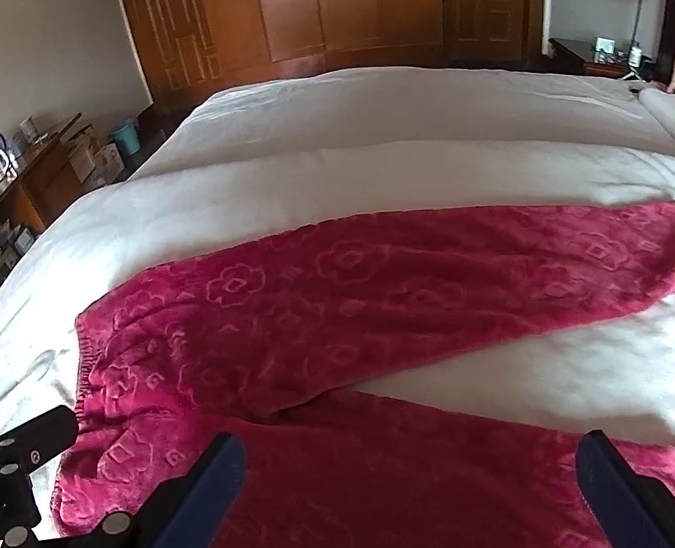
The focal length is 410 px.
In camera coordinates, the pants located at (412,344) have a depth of 17.0 inches.
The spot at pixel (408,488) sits 13.4 inches from the camera.
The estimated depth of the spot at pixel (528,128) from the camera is 40.8 inches.
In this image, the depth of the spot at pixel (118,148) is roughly 119.0 inches.
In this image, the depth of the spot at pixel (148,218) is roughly 27.9 inches.
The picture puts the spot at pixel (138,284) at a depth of 22.7 inches.
